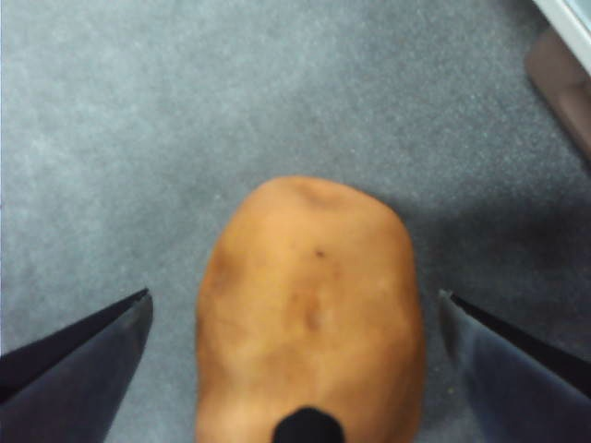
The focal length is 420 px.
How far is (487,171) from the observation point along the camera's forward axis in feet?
0.48

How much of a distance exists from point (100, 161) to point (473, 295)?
150mm

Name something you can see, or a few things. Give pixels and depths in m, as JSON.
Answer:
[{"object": "dark grey mottled table", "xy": [139, 138], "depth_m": 0.168}]

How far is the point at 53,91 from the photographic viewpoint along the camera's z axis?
6.98 inches

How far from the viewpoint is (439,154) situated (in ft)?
0.49

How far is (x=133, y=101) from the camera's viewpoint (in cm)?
17.1

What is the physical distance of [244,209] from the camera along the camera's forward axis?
0.11 metres

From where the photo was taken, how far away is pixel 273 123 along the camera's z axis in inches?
6.28

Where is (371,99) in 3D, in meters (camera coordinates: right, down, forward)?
(0.026, -0.045, 0.156)

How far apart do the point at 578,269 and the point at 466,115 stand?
6.4 centimetres

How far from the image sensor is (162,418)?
150mm

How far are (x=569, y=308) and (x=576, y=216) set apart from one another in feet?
0.10

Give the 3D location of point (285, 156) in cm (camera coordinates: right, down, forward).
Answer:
(-0.6, -2.4, 15.7)

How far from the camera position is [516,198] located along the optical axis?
5.65 inches

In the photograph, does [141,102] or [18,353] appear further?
[141,102]

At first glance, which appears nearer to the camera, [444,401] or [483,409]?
[483,409]

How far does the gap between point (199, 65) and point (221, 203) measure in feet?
0.19
